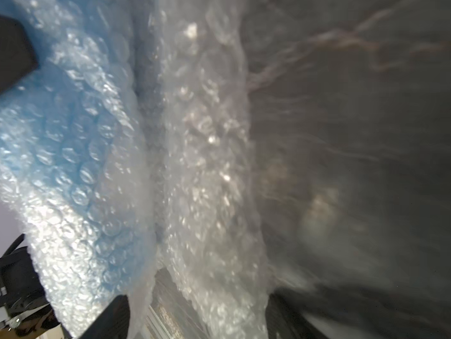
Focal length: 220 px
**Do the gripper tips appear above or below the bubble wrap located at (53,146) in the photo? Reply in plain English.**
In the photo, the gripper tips are below the bubble wrap located at (53,146).

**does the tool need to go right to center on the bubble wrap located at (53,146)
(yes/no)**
no

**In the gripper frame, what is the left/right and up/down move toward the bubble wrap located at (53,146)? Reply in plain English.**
To center the bubble wrap located at (53,146) on the tool axis, the gripper moves 64 millimetres to the left and 61 millimetres up.

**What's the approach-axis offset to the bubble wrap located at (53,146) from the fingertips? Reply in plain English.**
The approach-axis offset between the TCP and the bubble wrap located at (53,146) is 29 millimetres.

